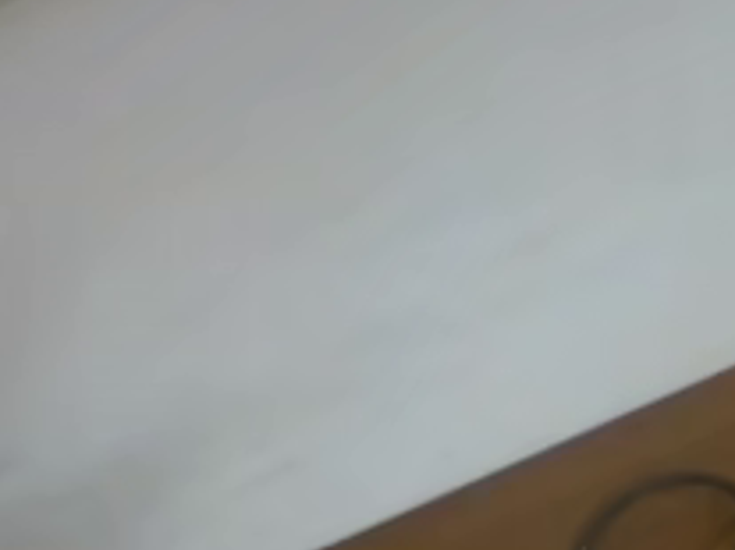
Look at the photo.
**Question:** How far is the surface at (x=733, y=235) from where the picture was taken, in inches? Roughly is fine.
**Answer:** 21

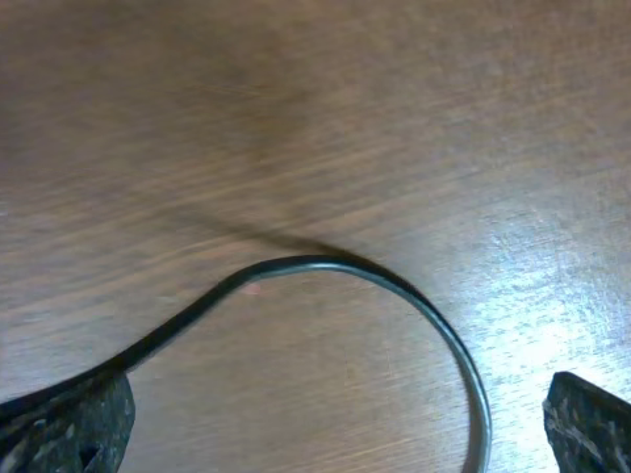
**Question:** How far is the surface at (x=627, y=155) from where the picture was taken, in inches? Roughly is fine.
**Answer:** 6

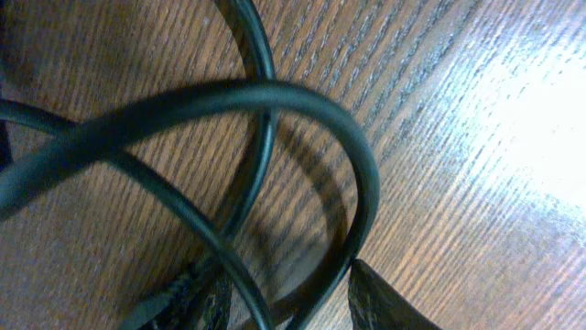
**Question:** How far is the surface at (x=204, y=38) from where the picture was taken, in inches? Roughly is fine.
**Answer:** 3

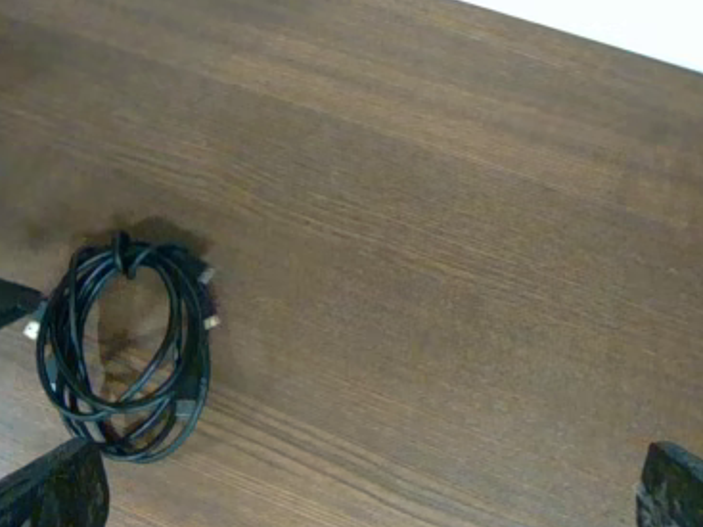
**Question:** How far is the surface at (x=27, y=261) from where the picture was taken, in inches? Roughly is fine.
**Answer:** 20

